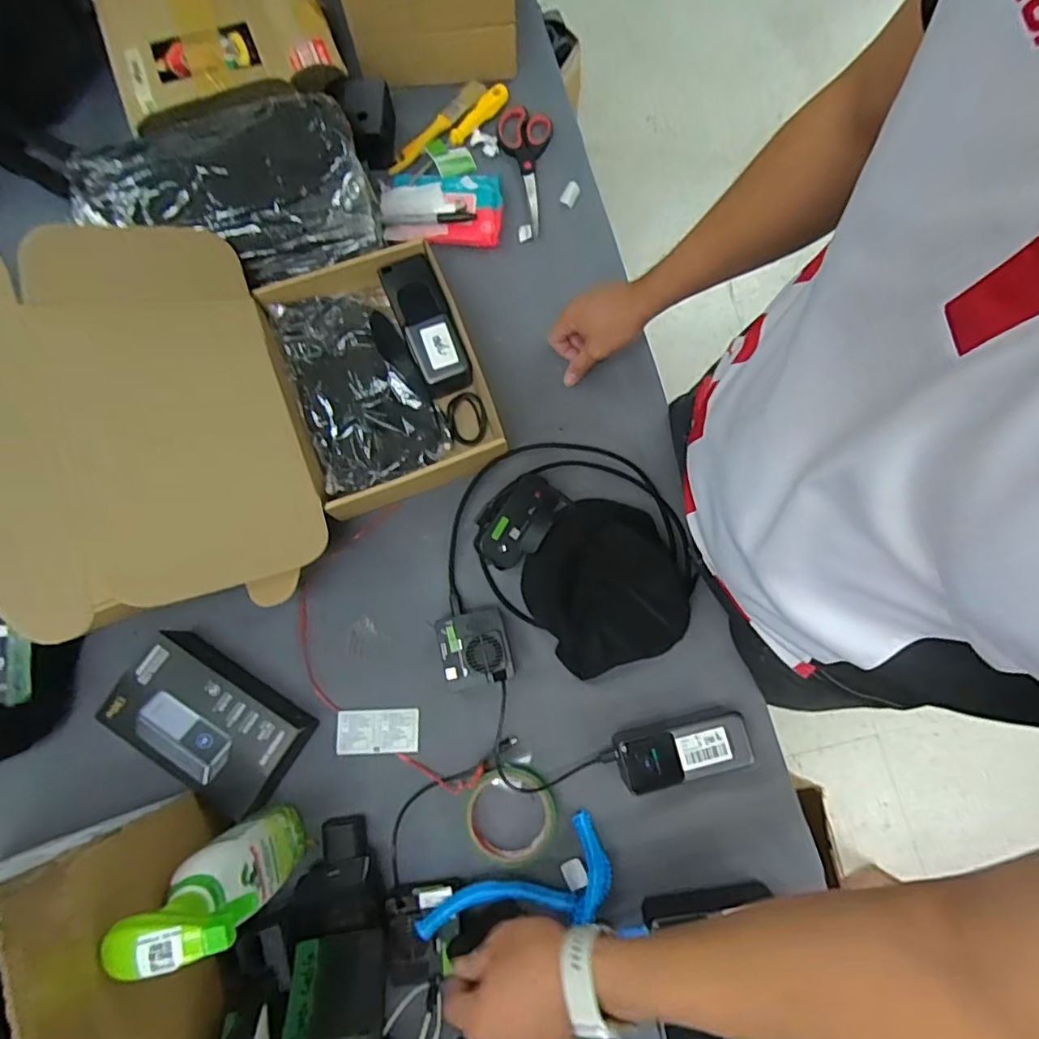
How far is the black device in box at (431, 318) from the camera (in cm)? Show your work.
Edge pixels: (400, 261), (456, 392)
Physical size ≈ 16.6 cm
Apparent size = sqrt((456 - 400)^2 + (392 - 261)^2) = 142 px
Focal length ≈ 580 px
Depth = focal length * physical size / apparent size = 580 * 16.6 / 142 = 67.8 cm
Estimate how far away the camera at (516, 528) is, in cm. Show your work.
Edge pixels: (551, 484), (483, 560)
Physical size ≈ 11.3 cm
Apparent size = sqrt((551 - 483)^2 + (560 - 484)^2) = 102 px
Depth = focal length * physical size / apparent size = 580 * 11.3 / 102 = 64.3 cm
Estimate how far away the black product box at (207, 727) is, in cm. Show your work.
Edge pixels: (126, 671), (282, 780)
Physical size ≈ 19.3 cm
Apparent size = sqrt((282 - 126)^2 + (780 - 671)^2) = 190 px
Depth = focal length * physical size / apparent size = 580 * 19.3 / 190 = 58.9 cm
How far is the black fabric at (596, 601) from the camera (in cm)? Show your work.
Edge pixels: (567, 505), (659, 655)
Physical size ≈ 19.1 cm
Apparent size = sqrt((659 - 567)^2 + (655 - 505)^2) = 176 px
Depth = focal length * physical size / apparent size = 580 * 19.1 / 176 = 62.9 cm
